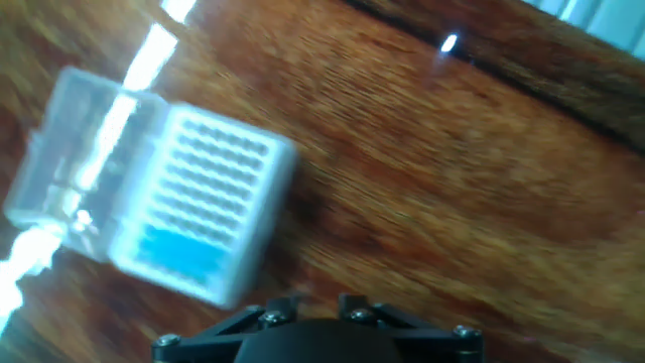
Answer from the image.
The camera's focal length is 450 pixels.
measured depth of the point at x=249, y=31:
0.358 m
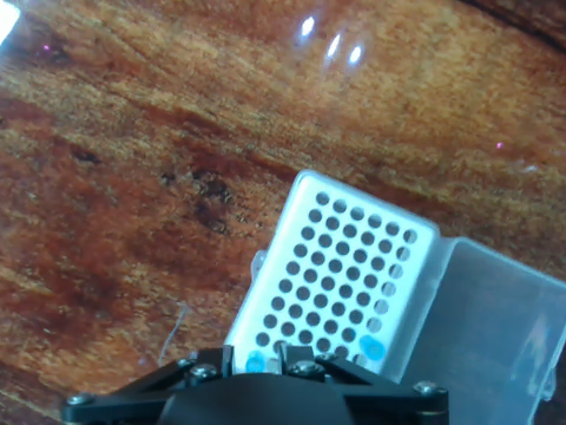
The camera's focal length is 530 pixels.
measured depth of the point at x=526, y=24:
0.365 m
